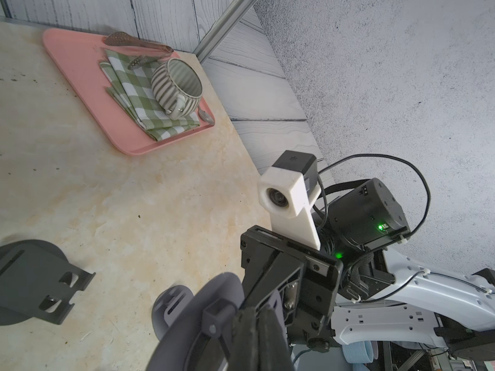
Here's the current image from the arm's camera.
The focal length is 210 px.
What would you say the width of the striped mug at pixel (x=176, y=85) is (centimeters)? 10.7 centimeters
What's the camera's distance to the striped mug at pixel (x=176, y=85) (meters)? 0.410 meters
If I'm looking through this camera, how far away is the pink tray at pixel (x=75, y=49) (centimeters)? 35.9 centimeters
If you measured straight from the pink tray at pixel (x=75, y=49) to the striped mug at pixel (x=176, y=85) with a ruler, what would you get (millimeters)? 167 millimeters
